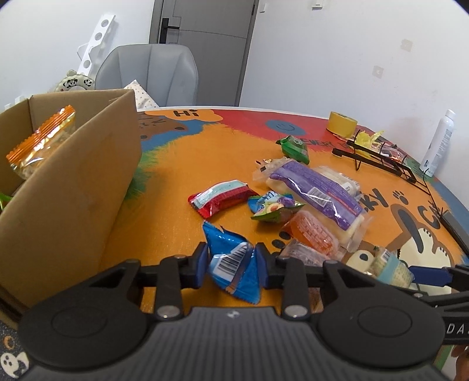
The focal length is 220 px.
Question: Suppose the long purple-wrapped cake and the green packet @ x=295, y=146 traded spots. Would the long purple-wrapped cake then be nearer the camera than the green packet @ x=295, y=146?
Answer: no

Question: In a frame centered on the long purple-wrapped cake with image x pointing right, is the x coordinate of the red packet @ x=220, y=198 positive or negative?
Answer: negative

Question: Counting the long purple-wrapped cake and the red packet @ x=220, y=198, how many lie further right in the image than the red packet @ x=220, y=198: one or none?
Answer: one

Question: Would `dist(the green packet @ x=295, y=146) < dist(the long purple-wrapped cake)` evaluate to true, with dist measured from the camera?
Answer: no

Question: Measured horizontally, which side edge of the photo is a longer distance from the orange packet @ x=312, y=231: left or right?
Answer: left

